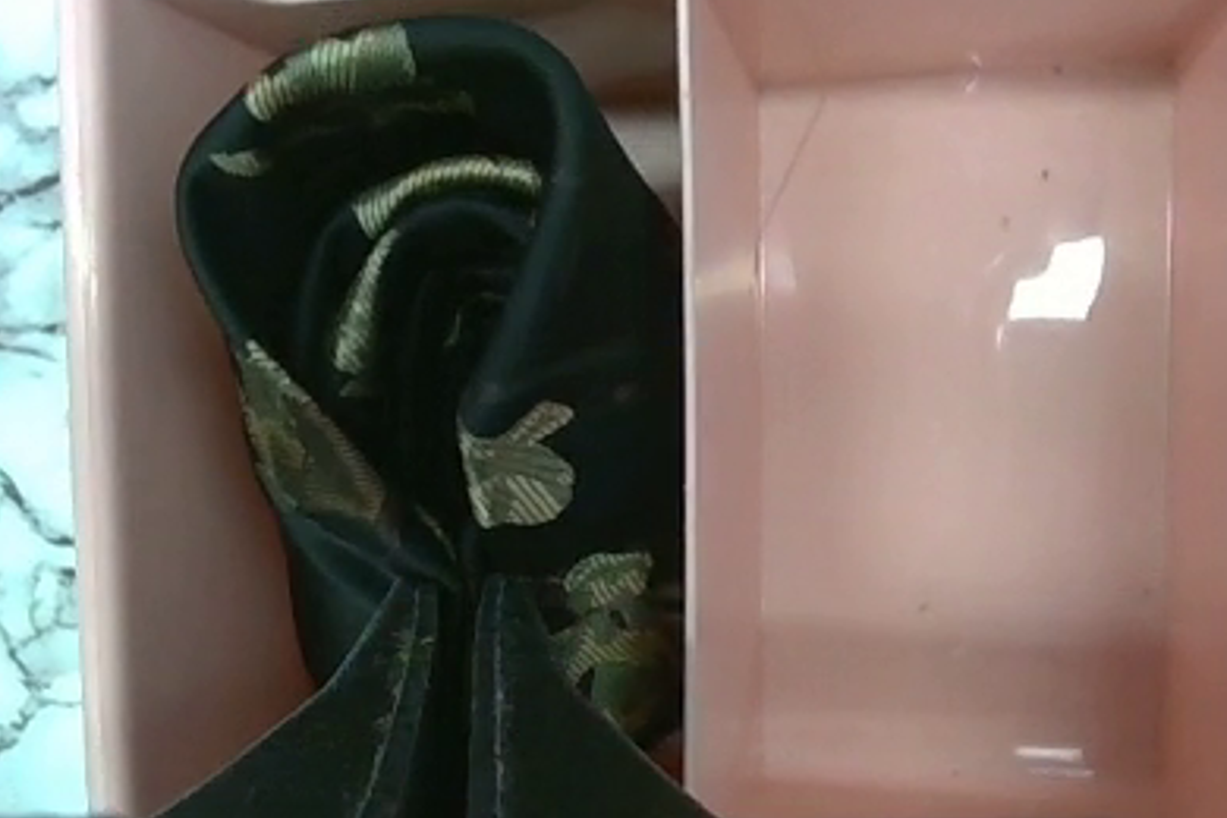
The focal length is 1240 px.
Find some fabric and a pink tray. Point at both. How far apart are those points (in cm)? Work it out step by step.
Fabric: pixel (432, 256), depth ≈ 13.7 cm
Pink tray: pixel (1096, 212), depth ≈ 17.6 cm
Offset across the image ≈ 9.4 cm
Depth offset = 17.6 - 13.7 = 3.9 cm
Straight-line distance = √(offset across the image² + depth offset²) = √(9.4² + 3.9²) = 10.2 cm
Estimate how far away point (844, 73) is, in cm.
18.2
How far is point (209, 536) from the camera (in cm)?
14.6
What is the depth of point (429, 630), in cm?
12.8
